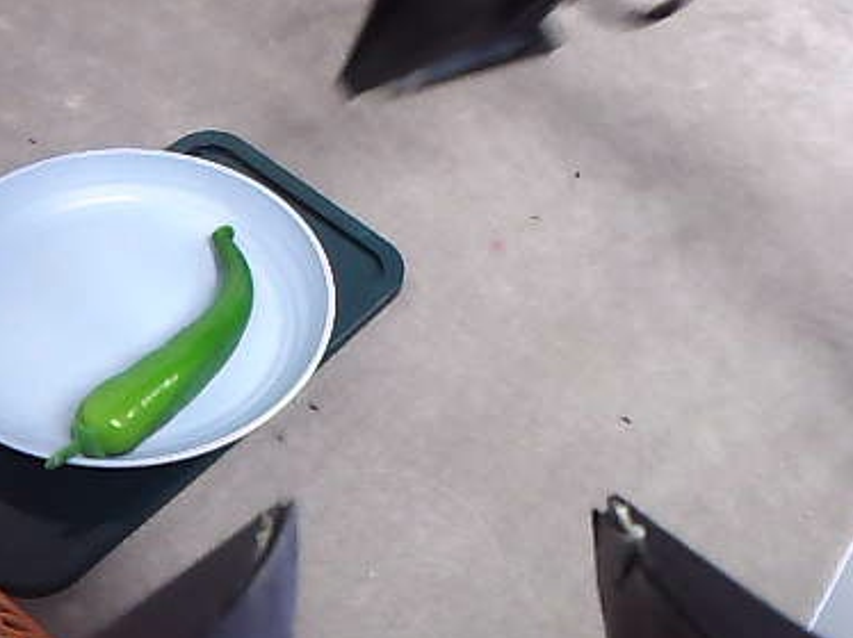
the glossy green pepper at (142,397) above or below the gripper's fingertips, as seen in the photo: above
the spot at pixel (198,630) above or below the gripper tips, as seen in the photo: below
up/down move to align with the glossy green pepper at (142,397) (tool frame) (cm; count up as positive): -12.4
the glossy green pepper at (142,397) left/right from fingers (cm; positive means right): -14.0
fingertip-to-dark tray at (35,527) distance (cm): 37.7
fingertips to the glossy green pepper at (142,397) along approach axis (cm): 31.5
